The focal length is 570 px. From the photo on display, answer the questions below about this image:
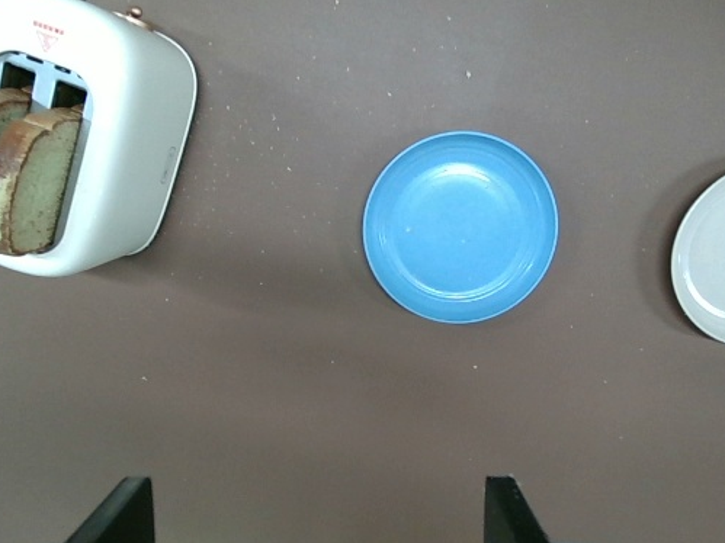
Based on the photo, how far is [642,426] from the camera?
647mm

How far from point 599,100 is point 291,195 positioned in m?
0.33

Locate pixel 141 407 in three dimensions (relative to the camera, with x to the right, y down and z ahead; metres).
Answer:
(-0.260, 0.160, 0.657)

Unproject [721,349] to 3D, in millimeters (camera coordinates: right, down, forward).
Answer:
(399, 86, 625)

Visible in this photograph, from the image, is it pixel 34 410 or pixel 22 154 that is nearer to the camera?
pixel 22 154

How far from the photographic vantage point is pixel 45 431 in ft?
2.19

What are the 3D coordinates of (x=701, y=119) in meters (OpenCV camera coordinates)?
(0.344, -0.154, 0.573)

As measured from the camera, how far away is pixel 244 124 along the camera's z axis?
0.58 meters

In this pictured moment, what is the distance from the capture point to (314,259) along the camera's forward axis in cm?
61.3

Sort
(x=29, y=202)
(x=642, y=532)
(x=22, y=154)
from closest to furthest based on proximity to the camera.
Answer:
(x=22, y=154) → (x=29, y=202) → (x=642, y=532)

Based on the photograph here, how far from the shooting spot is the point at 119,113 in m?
0.43

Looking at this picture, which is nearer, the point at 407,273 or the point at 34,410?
the point at 407,273

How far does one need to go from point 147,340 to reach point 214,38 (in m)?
0.34

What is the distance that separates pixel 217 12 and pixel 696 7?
18.57 inches

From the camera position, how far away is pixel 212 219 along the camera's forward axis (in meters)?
0.61

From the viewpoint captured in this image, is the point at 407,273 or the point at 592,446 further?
the point at 592,446

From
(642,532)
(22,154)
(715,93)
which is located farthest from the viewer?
(642,532)

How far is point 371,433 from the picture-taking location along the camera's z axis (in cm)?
65.7

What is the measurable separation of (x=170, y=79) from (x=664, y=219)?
514 mm

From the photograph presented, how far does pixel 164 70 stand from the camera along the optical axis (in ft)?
1.61

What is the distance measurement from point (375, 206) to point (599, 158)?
0.24 m

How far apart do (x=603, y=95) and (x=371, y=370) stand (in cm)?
38.0

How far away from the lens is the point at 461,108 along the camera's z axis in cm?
57.6
